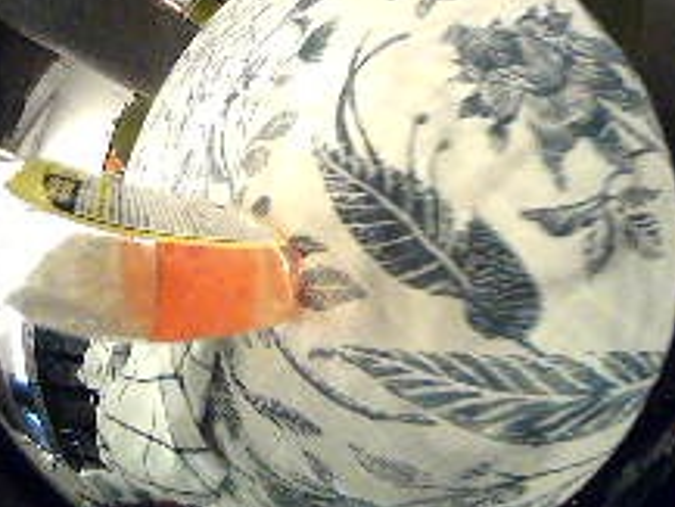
Q: The spot at pixel 256,107 — depth? Report lengths in cm. Return JSON.
A: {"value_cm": 13.2}
Q: Work out how far the spot at pixel 377,203 is from the camera's viewpoint. Report lengths in cm. Return JSON.
A: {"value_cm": 8.2}
Q: How far into the scene is the spot at pixel 517,13, counting from the camera? Report lengths in cm. Return JSON.
A: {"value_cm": 4.4}
